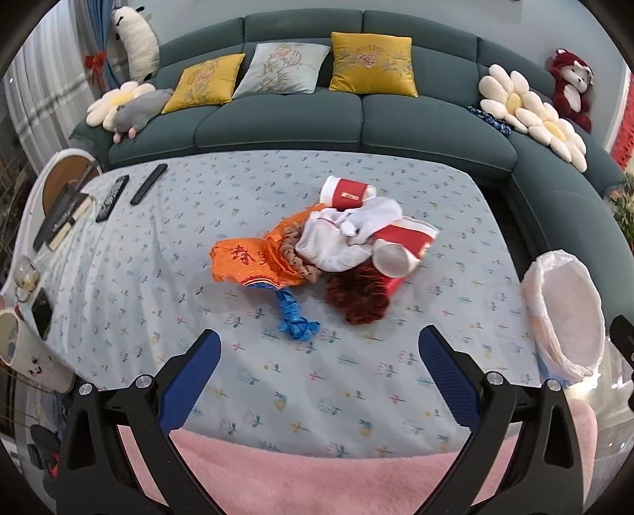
the orange bag @ (254, 260) depth from viewpoint (centimetres) = 28.9
depth offset the teal sofa @ (357, 123) relative to the white cloth @ (345, 242) (centimetres) = 50.1
camera-to-table @ (159, 246) distance (centimetres) = 37.6
